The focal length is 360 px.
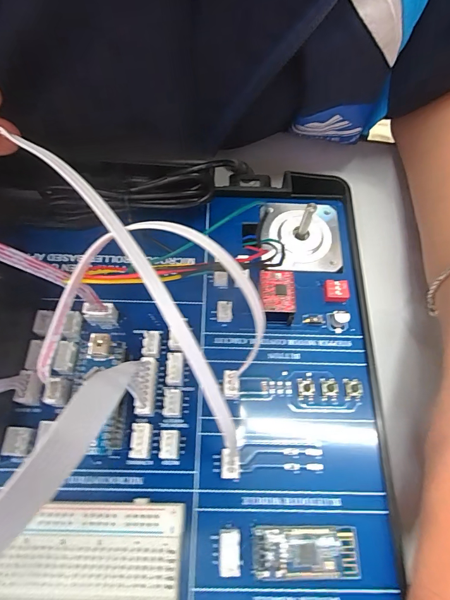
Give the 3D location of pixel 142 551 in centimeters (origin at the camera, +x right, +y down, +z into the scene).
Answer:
(-2.9, 8.7, 12.6)

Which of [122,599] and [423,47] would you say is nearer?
[122,599]

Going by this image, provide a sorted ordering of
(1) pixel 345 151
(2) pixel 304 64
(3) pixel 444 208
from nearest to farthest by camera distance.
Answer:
(2) pixel 304 64, (3) pixel 444 208, (1) pixel 345 151

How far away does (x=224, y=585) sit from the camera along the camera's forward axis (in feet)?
0.42

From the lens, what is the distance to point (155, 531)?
0.420ft

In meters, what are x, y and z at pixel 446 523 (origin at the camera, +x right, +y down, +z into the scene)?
(0.073, 0.074, 0.120)

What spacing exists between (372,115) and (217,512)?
231mm

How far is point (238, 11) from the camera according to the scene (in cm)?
15.0

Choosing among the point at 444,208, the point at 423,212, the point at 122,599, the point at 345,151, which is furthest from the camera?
the point at 345,151

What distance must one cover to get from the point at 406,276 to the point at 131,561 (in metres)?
0.21

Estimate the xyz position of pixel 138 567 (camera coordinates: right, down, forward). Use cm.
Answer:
(-3.0, 9.2, 12.4)

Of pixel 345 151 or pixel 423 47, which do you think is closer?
pixel 423 47

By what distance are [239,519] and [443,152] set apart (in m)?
0.22

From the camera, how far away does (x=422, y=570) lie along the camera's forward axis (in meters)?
0.12

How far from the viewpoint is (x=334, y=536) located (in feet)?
0.44

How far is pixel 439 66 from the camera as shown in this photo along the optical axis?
0.19 metres

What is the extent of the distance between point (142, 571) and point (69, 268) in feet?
0.44

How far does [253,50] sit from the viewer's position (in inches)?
6.40

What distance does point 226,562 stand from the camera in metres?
0.13

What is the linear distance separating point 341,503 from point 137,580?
7.9 centimetres

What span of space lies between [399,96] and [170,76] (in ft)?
0.43

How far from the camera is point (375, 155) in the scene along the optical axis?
265 mm

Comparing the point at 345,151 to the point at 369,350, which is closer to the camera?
the point at 369,350
